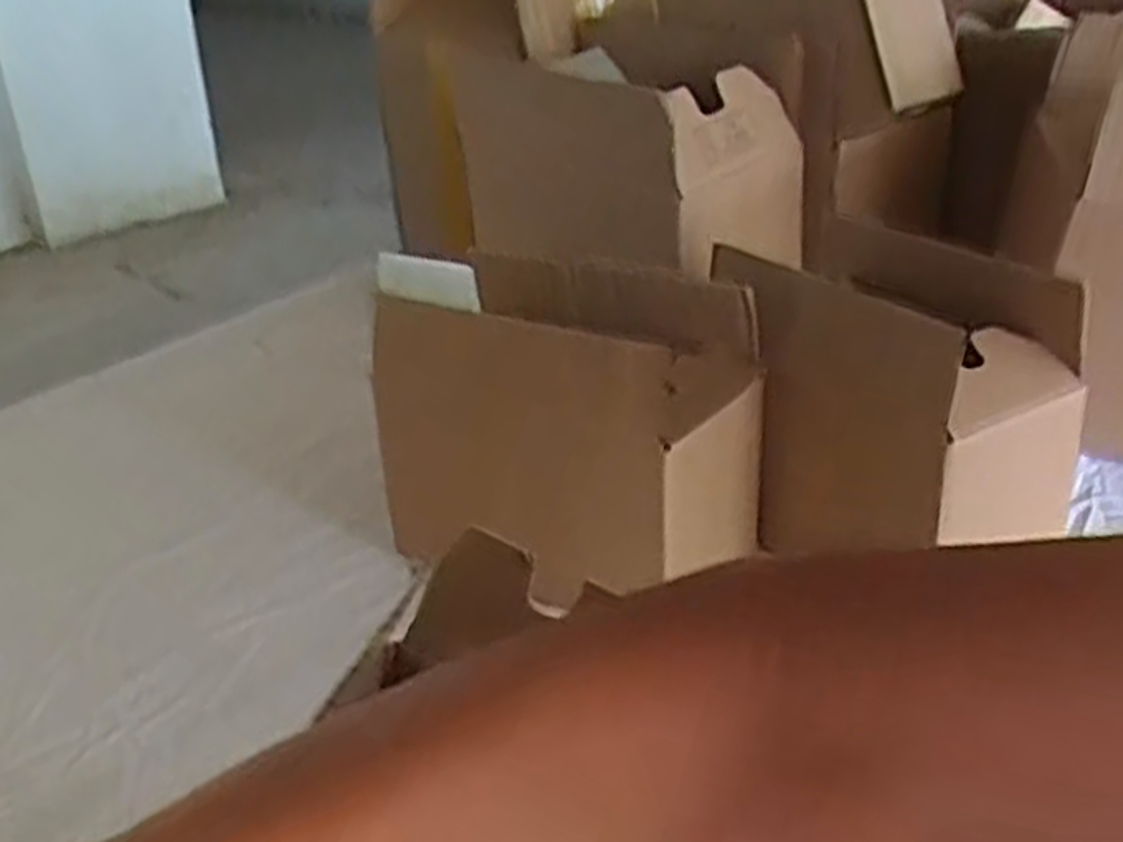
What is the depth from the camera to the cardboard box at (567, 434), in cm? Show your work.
Edge pixels: (378, 434), (762, 434)
Physical span across the view ≈ 20.7 cm
Span in pixels = 762 - 378 = 384 px
Focal length ≈ 1130 px
Distance = focal length · physical span / span in pixels = 1130 · 20.7 / 384 = 60.9 cm
